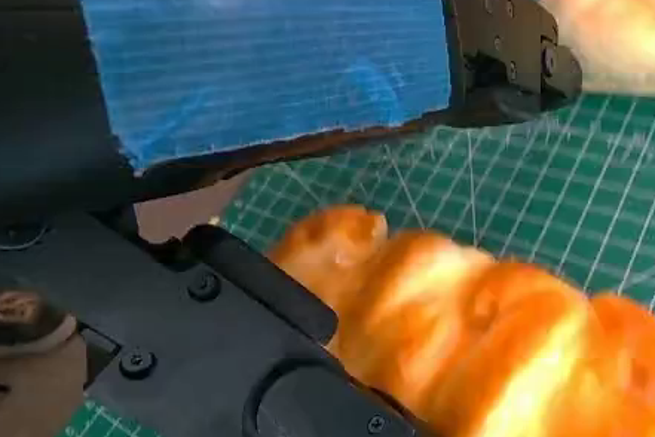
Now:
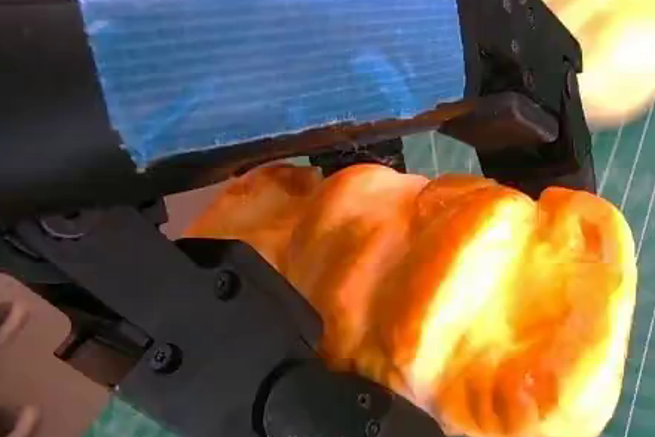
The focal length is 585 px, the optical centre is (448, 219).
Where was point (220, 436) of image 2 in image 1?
on the gripper
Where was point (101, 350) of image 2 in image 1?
on the gripper
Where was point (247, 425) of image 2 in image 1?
on the gripper
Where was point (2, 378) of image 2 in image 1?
hidden
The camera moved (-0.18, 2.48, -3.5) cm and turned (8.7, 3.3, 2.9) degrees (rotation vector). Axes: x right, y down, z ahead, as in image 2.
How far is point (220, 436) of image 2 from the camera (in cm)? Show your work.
In image 1: it moves with the camera, so can't triangulate
Depth ~ 8.0 cm
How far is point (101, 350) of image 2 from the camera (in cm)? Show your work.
In image 1: it moves with the camera, so can't triangulate
Depth ~ 7.5 cm
